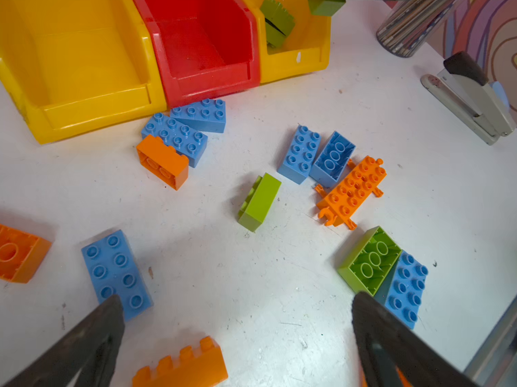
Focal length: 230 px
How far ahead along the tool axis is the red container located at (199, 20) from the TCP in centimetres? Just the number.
36.0
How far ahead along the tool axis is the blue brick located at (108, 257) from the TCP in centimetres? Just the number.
7.7
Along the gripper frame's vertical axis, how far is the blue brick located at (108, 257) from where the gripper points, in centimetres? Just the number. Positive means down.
4.9
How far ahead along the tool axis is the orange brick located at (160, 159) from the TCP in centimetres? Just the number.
13.9
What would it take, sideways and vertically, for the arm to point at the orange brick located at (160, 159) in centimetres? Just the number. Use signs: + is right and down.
(-6.9, -0.6)
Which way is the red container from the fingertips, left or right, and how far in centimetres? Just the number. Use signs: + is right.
-5.3
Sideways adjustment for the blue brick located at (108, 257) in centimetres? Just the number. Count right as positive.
-10.1
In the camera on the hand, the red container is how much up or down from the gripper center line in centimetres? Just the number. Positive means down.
-13.4
